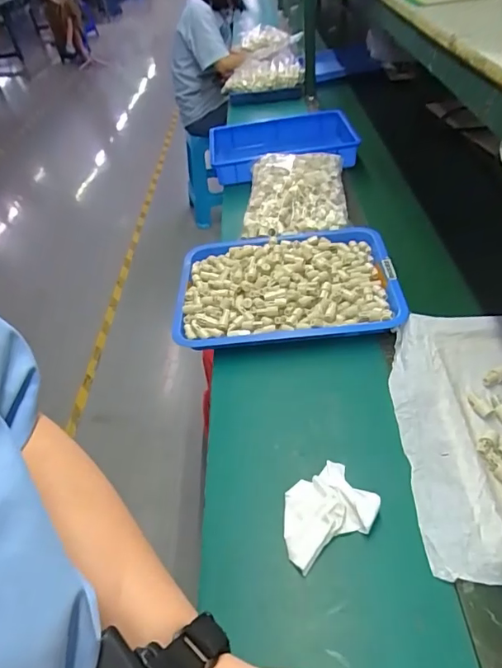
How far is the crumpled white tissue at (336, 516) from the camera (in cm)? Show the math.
Endpoints: (289, 559), (379, 496)
Physical size ≈ 14.6 cm
Apparent size = √((379 − 289)² + (559 − 496)²) = 110 px
Focal length ≈ 480 px
Depth = focal length × physical size / apparent size = 480 × 14.6 / 110 = 63.7 cm
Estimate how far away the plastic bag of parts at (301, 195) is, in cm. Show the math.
Endpoints: (244, 215), (348, 215)
Physical size ≈ 26.0 cm
Apparent size = 348 − 244 = 104 px
Depth = focal length × physical size / apparent size = 480 × 26.0 / 104 = 120.0 cm
